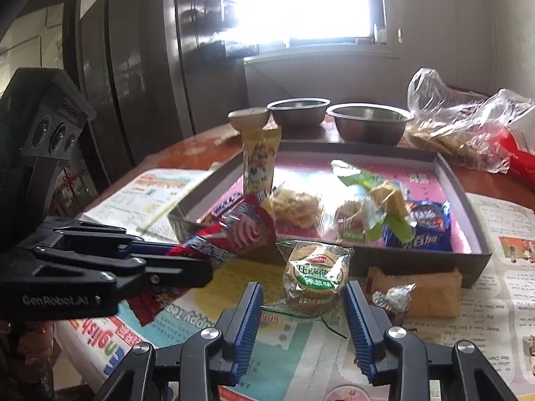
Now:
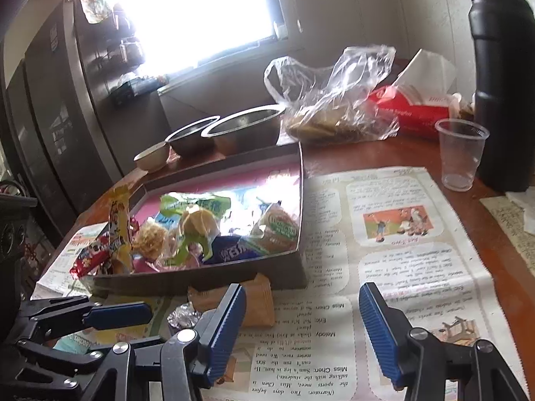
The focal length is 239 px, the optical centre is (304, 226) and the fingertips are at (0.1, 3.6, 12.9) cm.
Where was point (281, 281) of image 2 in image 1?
[468, 278]
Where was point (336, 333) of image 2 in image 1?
[499, 329]
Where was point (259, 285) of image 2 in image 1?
[456, 278]
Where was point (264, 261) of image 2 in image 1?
[467, 256]
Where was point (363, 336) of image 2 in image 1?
[515, 333]
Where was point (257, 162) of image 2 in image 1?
[397, 158]
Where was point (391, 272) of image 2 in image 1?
[524, 287]
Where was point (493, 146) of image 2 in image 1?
out of view
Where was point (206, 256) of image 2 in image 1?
[406, 240]
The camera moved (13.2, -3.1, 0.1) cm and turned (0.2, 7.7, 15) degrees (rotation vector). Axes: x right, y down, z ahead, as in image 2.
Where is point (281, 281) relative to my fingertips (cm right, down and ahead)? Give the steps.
In image 1: (468, 278)
Lens distortion: too large to triangulate
Depth by eye ~ 17.9 cm
Right of the camera = (x - centre x) * depth / focal length = (281 - 304) * 17.9 / 239 = -1.7 cm
Down from the camera = (y - centre y) * depth / focal length = (281 - 226) * 17.9 / 239 = 4.1 cm
From the fingertips = (right, down, depth) - fingertips = (-1.7, 4.1, 17.9) - (0.1, 3.6, 12.9) = (-1.8, 0.5, 5.0) cm
Is that point where the fingertips would close? no
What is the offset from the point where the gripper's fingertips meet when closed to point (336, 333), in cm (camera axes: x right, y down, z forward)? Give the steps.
In image 1: (499, 329)
Lens distortion: too large to triangulate
Depth by eye ~ 14.9 cm
Right of the camera ~ 2.1 cm
Down from the camera ~ 7.2 cm
From the fingertips = (right, down, depth) - fingertips = (2.1, 7.2, 14.9) - (0.1, 3.6, 12.9) = (2.0, 3.6, 2.0) cm
Is that point where the fingertips would close? no
